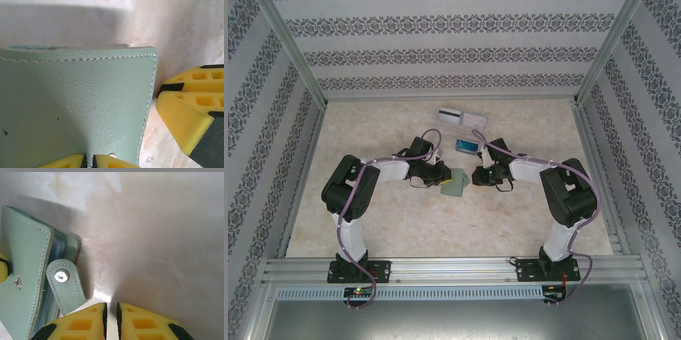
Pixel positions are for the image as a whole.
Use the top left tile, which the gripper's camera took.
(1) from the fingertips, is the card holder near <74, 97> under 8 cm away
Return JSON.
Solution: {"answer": true}
